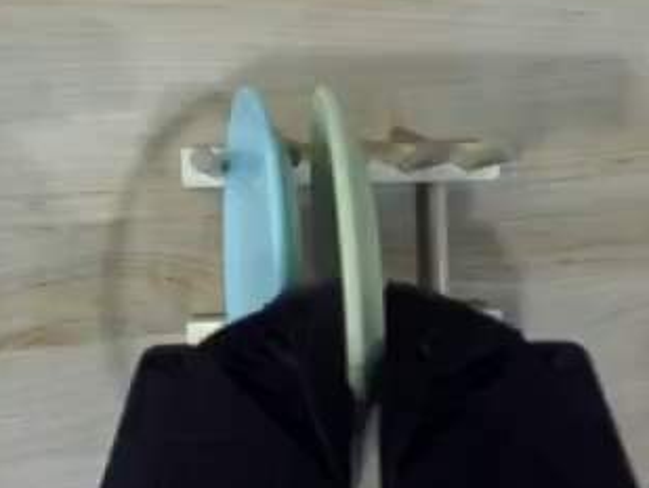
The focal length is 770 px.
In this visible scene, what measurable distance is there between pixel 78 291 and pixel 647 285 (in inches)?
9.42

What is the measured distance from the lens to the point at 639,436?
332 millimetres

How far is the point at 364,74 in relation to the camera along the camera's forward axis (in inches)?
12.44

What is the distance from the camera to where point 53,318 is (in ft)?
1.02

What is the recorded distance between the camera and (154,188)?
311mm

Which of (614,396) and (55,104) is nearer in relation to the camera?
(55,104)

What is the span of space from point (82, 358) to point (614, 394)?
0.736ft

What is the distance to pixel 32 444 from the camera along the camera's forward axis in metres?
0.31

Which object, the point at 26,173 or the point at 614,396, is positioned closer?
the point at 26,173

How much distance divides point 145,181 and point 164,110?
30 mm

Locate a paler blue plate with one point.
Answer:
[255,221]

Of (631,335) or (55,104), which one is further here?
(631,335)

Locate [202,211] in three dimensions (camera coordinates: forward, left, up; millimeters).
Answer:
(313, 49, 13)

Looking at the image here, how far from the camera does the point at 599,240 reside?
0.33 metres

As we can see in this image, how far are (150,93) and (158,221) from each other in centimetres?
5.1

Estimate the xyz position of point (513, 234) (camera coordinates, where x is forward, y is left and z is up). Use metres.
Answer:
(0.324, -0.080, 0.004)

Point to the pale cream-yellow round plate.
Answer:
[345,232]

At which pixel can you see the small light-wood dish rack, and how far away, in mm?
(433,221), 316 mm

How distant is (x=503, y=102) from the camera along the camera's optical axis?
12.63 inches

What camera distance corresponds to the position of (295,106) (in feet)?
1.03
